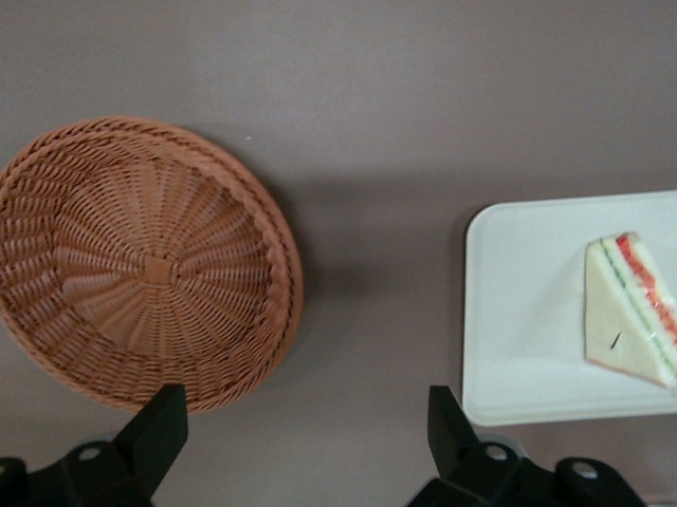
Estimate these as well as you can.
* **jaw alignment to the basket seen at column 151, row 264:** left 0.178 m, then up 0.005 m
